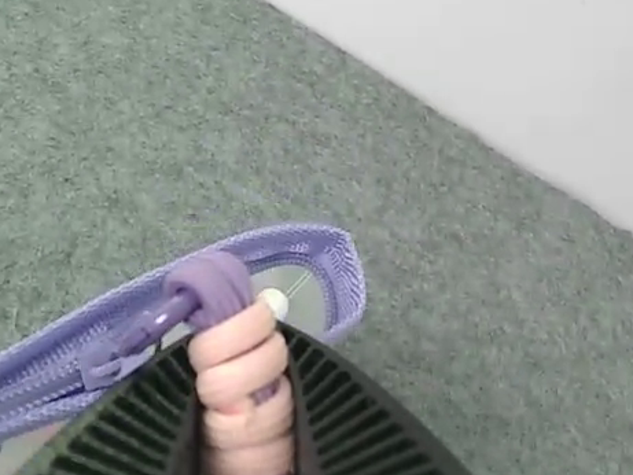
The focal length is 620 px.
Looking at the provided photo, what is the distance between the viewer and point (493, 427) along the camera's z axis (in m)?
0.390

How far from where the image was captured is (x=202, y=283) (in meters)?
0.110

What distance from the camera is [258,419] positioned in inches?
4.21

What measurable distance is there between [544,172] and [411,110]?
116mm

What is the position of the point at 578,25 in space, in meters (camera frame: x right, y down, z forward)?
(0.167, -0.135, 0.399)

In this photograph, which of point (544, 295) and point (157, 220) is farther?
point (544, 295)

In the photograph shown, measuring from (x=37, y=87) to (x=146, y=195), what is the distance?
0.103 meters

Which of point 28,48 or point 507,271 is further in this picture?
point 507,271

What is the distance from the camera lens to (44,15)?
42.2 centimetres

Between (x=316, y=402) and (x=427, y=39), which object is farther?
(x=427, y=39)

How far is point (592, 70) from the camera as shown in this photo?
41.7 centimetres

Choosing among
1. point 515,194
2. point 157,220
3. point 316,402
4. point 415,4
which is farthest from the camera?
point 515,194

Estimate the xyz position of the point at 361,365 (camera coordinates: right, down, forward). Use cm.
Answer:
(2.8, 7.8, 38.1)

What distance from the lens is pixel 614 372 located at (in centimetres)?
43.7

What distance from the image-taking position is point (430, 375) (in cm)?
39.3

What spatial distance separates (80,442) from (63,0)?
0.422 metres

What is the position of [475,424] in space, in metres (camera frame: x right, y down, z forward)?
(0.098, 0.115, 0.387)

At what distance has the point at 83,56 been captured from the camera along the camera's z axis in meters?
0.417

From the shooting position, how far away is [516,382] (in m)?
0.409

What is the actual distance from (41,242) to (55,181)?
0.041m

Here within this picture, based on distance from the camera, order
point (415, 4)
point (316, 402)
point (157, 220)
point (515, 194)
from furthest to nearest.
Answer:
point (515, 194) → point (415, 4) → point (157, 220) → point (316, 402)

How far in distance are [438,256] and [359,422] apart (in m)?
0.346

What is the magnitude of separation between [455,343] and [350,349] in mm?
73
